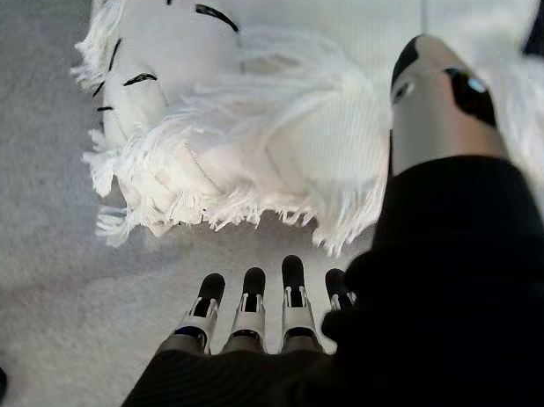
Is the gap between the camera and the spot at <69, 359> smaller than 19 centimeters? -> No
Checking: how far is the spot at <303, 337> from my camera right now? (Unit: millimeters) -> Roughly 102 millimeters from the viewpoint.
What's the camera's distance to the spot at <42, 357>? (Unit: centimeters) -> About 26.3 centimeters.
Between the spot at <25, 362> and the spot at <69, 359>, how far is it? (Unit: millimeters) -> About 38 millimeters.
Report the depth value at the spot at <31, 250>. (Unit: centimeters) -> Close to 26.3 centimeters.
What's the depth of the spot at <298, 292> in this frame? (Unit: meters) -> The spot at <298, 292> sits about 0.130 meters away.
